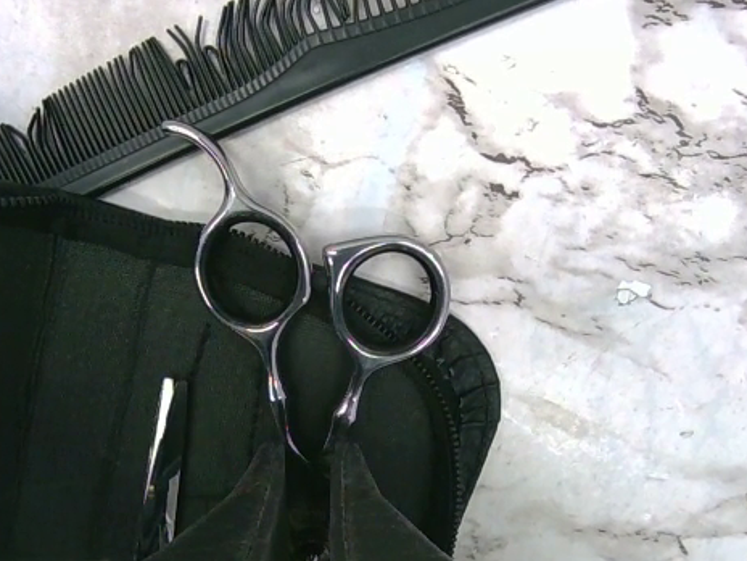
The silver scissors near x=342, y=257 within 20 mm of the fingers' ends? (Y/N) N
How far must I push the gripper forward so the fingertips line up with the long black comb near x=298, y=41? 54 mm
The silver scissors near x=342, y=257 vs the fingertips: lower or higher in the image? higher
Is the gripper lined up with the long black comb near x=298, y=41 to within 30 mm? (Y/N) N
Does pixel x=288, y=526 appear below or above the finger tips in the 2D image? below
